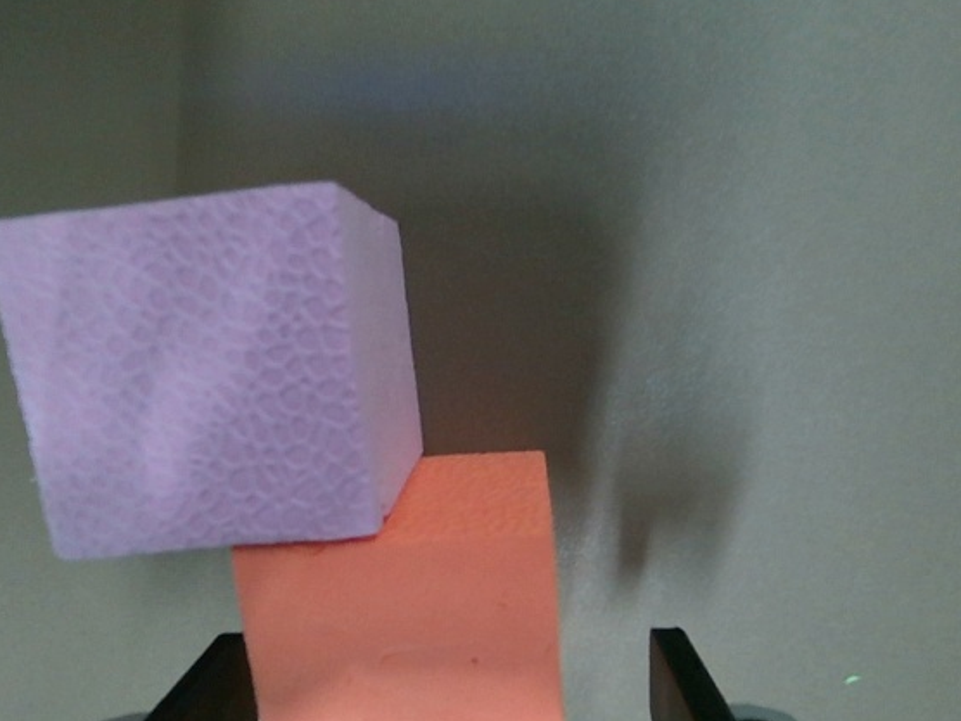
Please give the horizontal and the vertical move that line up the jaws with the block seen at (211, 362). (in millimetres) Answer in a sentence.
Move the gripper 34 millimeters left and 72 millimeters up.

